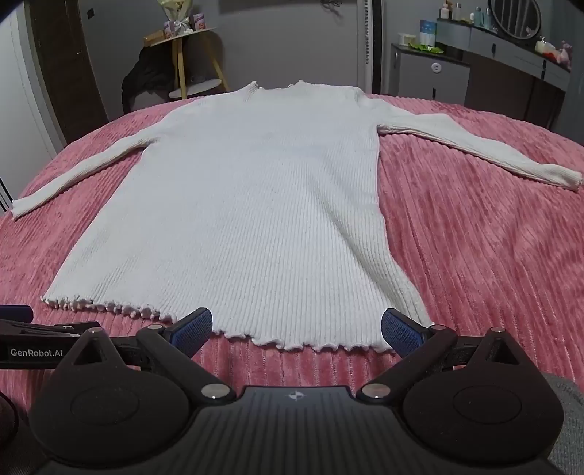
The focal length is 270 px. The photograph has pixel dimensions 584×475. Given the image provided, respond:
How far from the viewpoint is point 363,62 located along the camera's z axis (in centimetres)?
147.2

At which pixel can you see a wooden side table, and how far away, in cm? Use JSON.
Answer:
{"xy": [190, 55], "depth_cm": 156.3}

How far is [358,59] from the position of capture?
1.489 m

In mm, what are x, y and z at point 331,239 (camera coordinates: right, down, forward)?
(32, -6, 243)

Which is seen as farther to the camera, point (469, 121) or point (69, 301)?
point (469, 121)

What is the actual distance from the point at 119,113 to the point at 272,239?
9.330 feet

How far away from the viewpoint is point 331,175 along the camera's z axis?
282 mm

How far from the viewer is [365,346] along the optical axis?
0.585 ft

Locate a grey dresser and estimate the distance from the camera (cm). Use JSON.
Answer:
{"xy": [438, 73], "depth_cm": 106.0}

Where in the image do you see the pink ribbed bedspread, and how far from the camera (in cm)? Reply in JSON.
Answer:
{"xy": [475, 256], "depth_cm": 22.3}

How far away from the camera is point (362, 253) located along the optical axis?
0.214 m

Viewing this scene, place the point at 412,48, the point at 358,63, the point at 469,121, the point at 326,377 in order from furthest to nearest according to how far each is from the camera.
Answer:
1. the point at 358,63
2. the point at 412,48
3. the point at 469,121
4. the point at 326,377

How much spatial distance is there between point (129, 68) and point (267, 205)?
99.38 inches

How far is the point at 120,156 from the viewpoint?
0.426 meters

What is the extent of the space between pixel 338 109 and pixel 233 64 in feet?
5.598

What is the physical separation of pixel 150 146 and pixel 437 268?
0.483m

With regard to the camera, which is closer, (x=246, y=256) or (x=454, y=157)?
(x=246, y=256)

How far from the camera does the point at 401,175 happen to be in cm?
30.2

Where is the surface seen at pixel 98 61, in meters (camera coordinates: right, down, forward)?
(-1.856, -1.733, 1.584)

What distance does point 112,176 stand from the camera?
39.3cm
